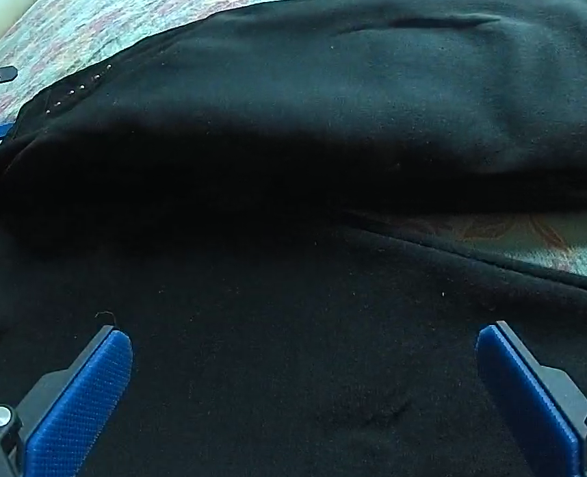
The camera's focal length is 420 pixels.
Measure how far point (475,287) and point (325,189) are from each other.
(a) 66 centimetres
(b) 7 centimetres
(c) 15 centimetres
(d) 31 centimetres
b

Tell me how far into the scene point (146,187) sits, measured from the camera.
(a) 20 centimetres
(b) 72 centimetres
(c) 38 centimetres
a

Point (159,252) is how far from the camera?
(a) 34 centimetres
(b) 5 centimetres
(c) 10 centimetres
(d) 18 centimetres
d

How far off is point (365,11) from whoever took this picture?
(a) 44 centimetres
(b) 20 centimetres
b

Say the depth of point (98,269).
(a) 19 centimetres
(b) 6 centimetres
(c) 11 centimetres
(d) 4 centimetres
a

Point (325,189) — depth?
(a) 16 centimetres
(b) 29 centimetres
a

